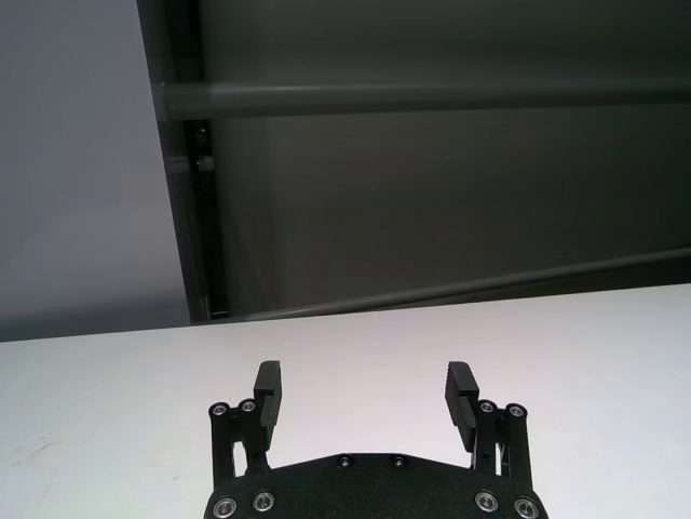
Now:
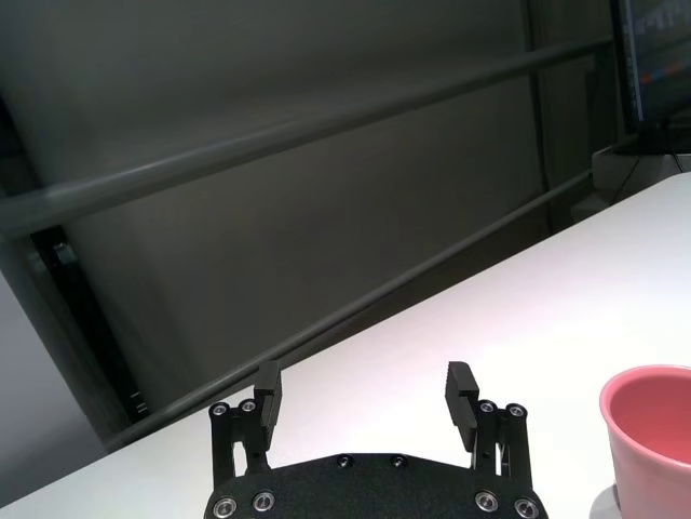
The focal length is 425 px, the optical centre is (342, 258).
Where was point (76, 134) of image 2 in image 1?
[246, 46]
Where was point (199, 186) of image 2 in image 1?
[337, 126]
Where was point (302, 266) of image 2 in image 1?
[407, 234]
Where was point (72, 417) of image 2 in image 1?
[174, 287]
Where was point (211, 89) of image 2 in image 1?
[378, 34]
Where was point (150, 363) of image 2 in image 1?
[243, 274]
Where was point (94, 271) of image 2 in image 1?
[223, 176]
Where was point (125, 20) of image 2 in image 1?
out of view
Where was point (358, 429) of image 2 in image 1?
[419, 389]
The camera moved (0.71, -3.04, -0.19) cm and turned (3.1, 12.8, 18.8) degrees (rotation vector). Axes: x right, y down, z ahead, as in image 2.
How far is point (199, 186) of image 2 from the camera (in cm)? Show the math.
In image 1: (337, 126)
Lens distortion: small
Without the rotation = (337, 126) rotated by (-3.1, -12.8, -18.8) degrees = (202, 170)
Shift in y = 170 − 186 = -16 px
Pixels from centre = 170 − 258 = -88 px
Depth = (focal length × move down − pixels from centre × move ahead) / shift = (425 × (-3.04) − (-88) × (-0.19)) / (-16) = (-1292 − 16.72) / (-16) = -1308.72 / (-16) = 81.8 cm
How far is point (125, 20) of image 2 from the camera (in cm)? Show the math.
In image 1: out of view, so can't triangulate
Depth ≈ 71.2 cm
